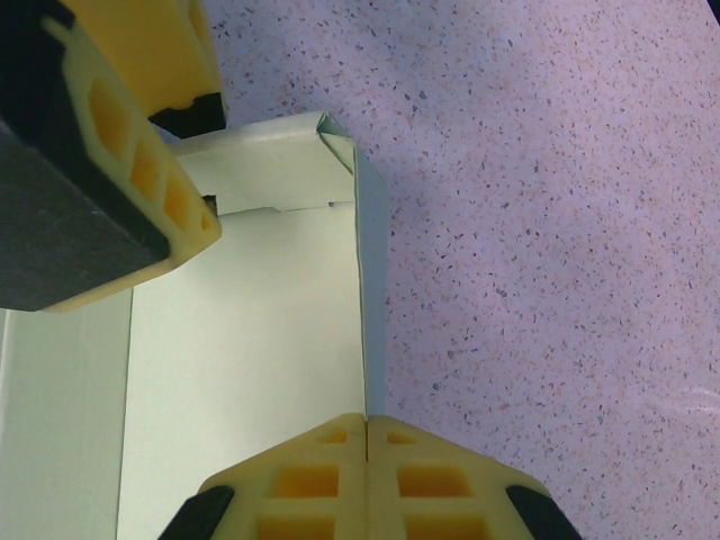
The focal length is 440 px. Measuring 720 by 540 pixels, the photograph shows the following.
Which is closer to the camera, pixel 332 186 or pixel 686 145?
pixel 332 186

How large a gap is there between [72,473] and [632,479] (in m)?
0.290

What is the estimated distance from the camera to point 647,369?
0.891ft

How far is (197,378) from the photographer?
0.161 meters

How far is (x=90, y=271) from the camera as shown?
3.10 inches

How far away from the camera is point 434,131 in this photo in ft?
0.728

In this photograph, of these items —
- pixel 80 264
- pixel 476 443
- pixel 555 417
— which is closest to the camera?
pixel 80 264

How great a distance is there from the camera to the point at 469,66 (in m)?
0.232

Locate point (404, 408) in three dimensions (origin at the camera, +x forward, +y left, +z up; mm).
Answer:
(207, -20, -63)

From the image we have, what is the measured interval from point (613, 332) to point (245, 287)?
0.221 meters

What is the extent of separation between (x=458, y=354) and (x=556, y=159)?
5.05 inches

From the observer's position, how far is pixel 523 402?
0.234 meters

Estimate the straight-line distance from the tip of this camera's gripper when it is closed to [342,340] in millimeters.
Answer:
52

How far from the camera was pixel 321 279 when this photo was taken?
5.78 inches

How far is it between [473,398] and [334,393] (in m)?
0.105

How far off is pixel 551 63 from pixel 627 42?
7.1 centimetres

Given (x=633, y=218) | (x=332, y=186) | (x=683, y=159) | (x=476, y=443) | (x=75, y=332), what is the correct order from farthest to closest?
1. (x=683, y=159)
2. (x=633, y=218)
3. (x=476, y=443)
4. (x=75, y=332)
5. (x=332, y=186)

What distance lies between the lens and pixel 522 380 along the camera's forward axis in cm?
23.4

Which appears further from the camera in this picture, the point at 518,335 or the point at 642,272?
the point at 642,272

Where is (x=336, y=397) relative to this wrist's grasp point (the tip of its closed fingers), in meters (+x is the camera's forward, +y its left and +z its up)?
(0.050, 0.009, -0.005)

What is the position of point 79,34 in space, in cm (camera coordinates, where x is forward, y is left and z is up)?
(6.3, 4.1, 3.4)

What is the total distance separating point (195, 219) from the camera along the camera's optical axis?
9.6 centimetres

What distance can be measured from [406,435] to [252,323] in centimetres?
8.8

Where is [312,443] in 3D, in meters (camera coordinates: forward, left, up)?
(0.077, 0.009, -0.030)

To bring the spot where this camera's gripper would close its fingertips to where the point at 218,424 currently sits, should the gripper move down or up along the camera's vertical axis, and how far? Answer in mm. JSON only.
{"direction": "down", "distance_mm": 19}

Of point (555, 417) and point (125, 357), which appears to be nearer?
point (125, 357)

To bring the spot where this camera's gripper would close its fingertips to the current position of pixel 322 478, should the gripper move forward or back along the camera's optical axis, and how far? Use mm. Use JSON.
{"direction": "back", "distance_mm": 20}
